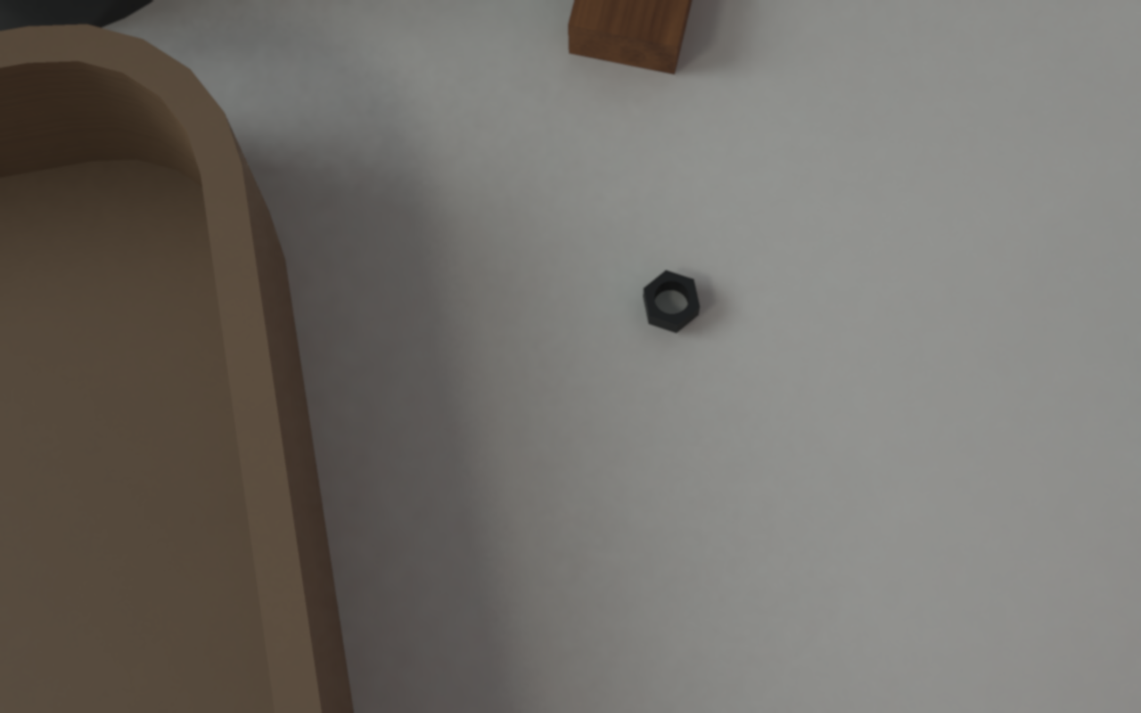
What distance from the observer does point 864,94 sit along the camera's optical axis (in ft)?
1.129

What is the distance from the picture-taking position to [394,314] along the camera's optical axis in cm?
33.1

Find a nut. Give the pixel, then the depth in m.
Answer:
[676, 285], 0.329 m

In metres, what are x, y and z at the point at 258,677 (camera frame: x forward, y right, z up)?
(0.307, -0.054, -0.056)

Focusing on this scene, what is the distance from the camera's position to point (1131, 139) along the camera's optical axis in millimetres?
340

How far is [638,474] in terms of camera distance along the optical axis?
32.1 cm

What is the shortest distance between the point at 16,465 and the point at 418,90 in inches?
4.10

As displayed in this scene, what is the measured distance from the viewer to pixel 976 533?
1.039 ft

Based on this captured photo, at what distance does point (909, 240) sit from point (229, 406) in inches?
5.17

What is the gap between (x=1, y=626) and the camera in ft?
1.020

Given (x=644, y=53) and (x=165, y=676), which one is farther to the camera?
(x=644, y=53)

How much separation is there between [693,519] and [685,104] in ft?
0.271

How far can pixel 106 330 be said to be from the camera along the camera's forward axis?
32.8 cm

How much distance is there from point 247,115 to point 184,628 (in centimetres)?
10.1

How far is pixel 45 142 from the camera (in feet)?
1.075

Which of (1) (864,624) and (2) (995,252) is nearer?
(1) (864,624)

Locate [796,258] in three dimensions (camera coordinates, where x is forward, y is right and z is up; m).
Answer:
(0.333, 0.043, 0.018)
